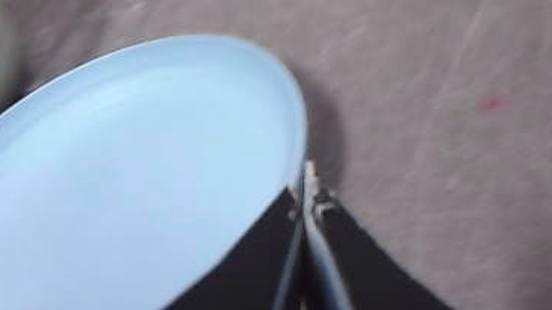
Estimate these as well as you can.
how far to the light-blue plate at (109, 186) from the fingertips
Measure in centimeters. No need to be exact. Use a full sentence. The distance separating the light-blue plate at (109, 186) from the fingertips is 21 centimeters.
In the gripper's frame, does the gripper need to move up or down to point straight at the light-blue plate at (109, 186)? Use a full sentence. In the gripper's frame, the vertical direction toward the light-blue plate at (109, 186) is down.
